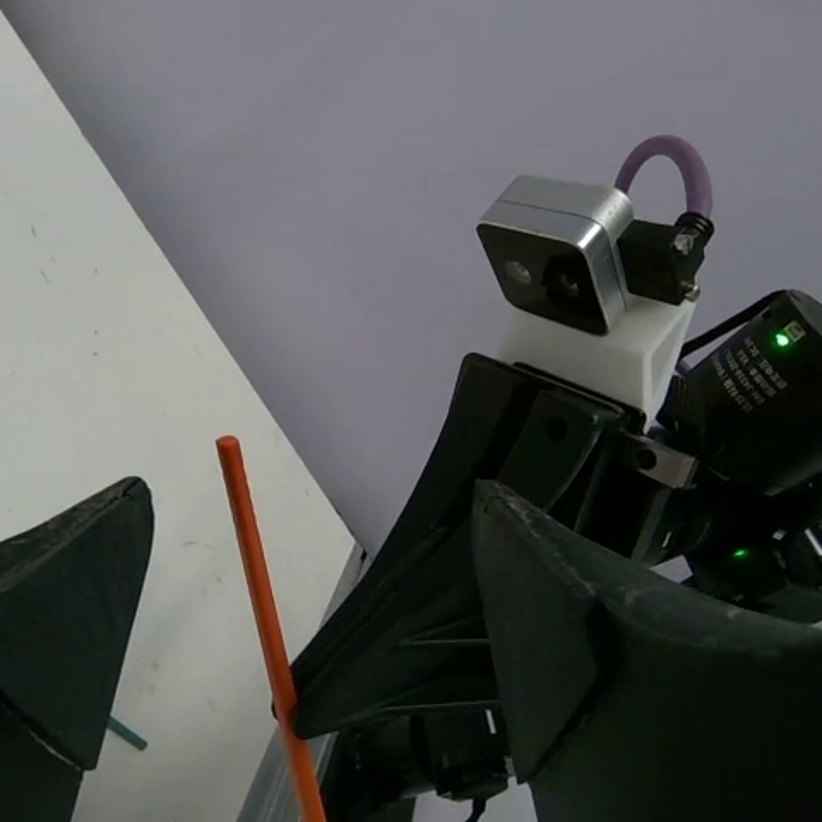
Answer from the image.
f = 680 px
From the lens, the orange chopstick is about 20.0 centimetres away.
